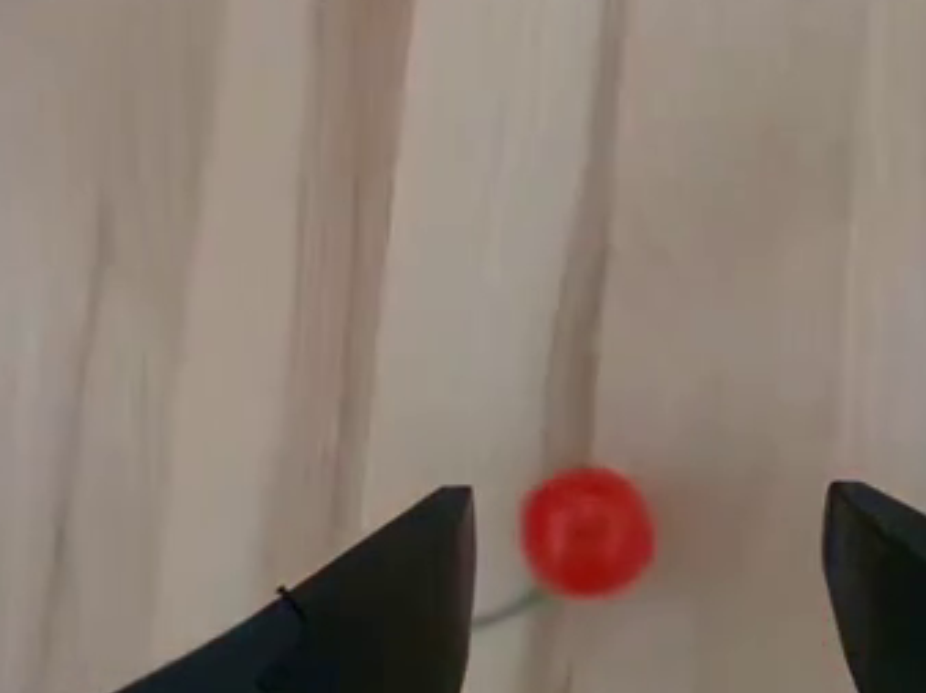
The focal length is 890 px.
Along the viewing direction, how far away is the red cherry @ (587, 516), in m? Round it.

0.16 m.

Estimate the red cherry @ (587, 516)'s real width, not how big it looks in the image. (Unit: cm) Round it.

2 cm.

